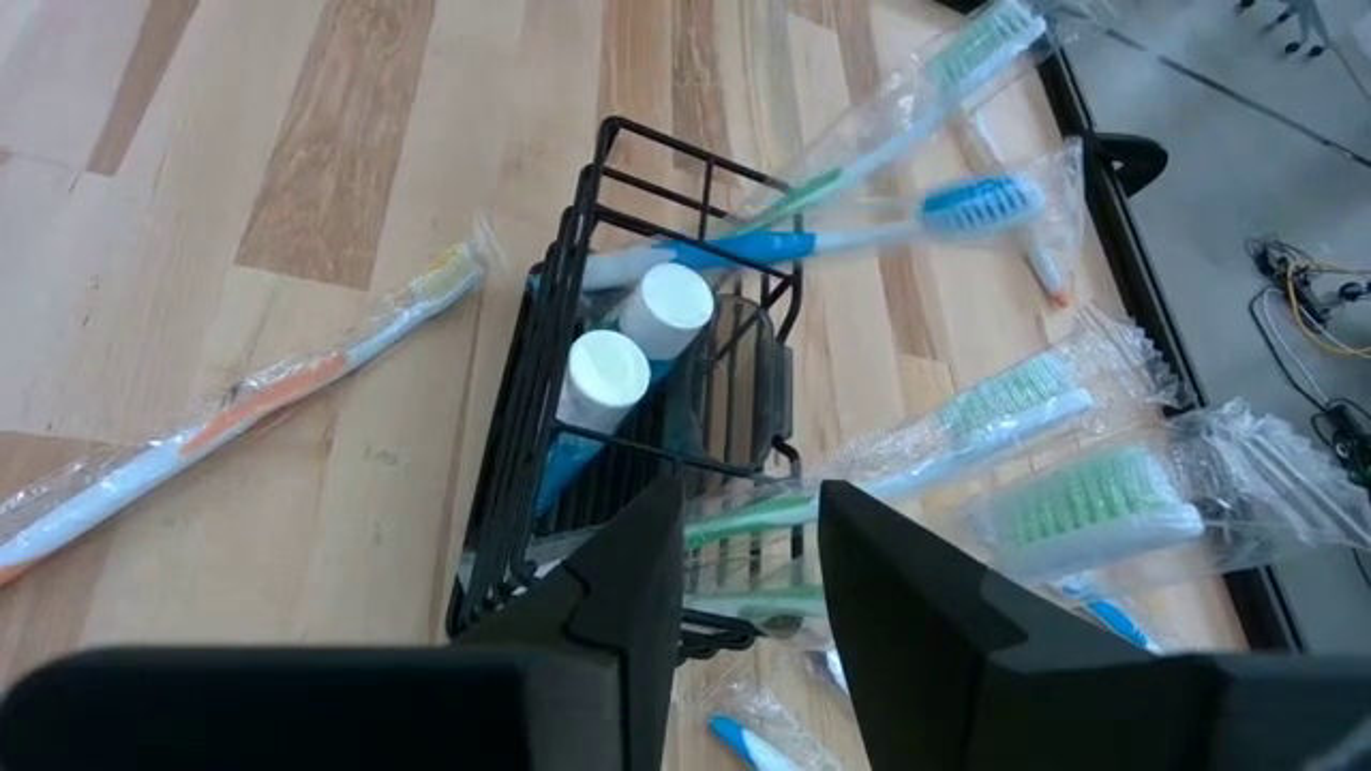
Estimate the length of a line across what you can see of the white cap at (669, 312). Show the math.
Actual span ≈ 2.1 cm
Opposite edges: (640, 283), (693, 336)
Span in the image = √((693 − 640)² + (336 − 283)²) = 75 px
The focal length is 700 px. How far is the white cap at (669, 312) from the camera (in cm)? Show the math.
Depth = focal length × actual span ÷ span in the image = 700 × 2.1 ÷ 75 = 19.6 cm
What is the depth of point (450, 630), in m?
0.226
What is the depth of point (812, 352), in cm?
35.5
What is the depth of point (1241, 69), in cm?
370.0
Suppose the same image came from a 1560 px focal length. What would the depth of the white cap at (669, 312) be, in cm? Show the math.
Depth = focal length × actual span ÷ span in the image = 1560 × 2.1 ÷ 75 = 43.7 cm
